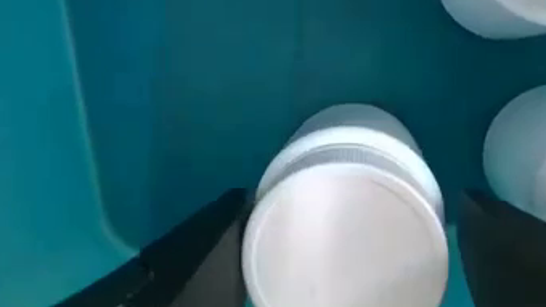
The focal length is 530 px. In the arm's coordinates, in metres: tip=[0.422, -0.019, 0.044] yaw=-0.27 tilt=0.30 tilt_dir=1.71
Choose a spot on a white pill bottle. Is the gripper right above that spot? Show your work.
White pill bottle: at (344, 249)
Where the gripper would land: (366, 216)
Error right in the picture: about -0.003 m
Error up in the picture: about 0.000 m
Picture right, in the arm's axes = (cos(yaw), sin(yaw)) = (cos(-0.27), sin(-0.27)) = (0.964, -0.267)
Picture up, in the arm's axes = (-sin(yaw), cos(yaw)) = (0.267, 0.964)
Move = error right * picture right + error up * picture up = -0.003 * (0.964, -0.267) + 0.000 * (0.267, 0.964) = (-0.003, 0.001) m
Target = tip + move = (0.422, -0.019) + (-0.003, 0.001) = (0.419, -0.018) m
Distance to move = sqrt((-0.003)^2 + 0.001^2) = 0.003 m
Lined up (within 0.02 m)? 0.003 < 0.02, so yes
